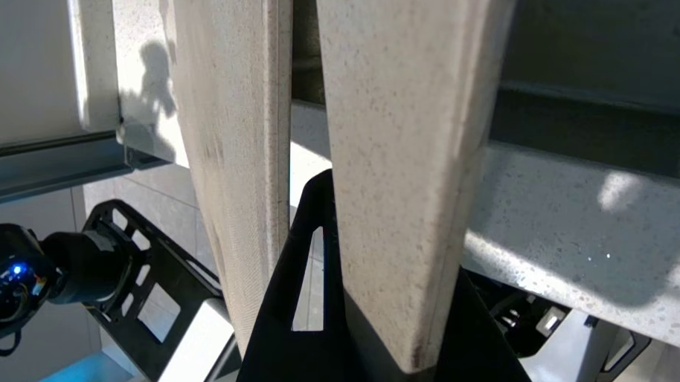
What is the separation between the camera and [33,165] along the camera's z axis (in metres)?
0.58

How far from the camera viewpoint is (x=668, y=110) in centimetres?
45.9

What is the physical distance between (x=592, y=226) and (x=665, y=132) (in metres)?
0.14

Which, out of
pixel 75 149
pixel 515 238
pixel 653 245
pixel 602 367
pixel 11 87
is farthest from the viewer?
pixel 602 367

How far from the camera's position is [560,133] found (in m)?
0.38

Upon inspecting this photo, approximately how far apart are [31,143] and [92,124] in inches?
2.95

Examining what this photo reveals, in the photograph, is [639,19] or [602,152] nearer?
[602,152]

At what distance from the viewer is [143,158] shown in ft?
2.20

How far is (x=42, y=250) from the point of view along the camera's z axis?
500 mm

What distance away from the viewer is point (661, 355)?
103.0 cm

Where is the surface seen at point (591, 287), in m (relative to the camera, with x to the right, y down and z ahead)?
(0.165, 0.064, 0.326)

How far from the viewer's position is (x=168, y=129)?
55.2cm

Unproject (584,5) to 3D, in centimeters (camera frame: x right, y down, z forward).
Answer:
(23.0, -17.6, 47.4)

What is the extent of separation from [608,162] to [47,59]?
0.58m

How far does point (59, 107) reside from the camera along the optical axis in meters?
0.57

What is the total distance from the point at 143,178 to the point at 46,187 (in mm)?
1603

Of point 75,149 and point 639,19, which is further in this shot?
point 75,149

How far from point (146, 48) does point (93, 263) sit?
25.8 centimetres

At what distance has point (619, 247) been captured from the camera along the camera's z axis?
0.31m

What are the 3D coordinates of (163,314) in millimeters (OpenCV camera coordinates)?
(-219, 152, 574)

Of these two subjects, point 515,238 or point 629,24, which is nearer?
point 515,238

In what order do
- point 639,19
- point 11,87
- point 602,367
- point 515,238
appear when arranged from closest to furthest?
point 515,238, point 639,19, point 11,87, point 602,367

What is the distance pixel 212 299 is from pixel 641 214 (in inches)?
16.47
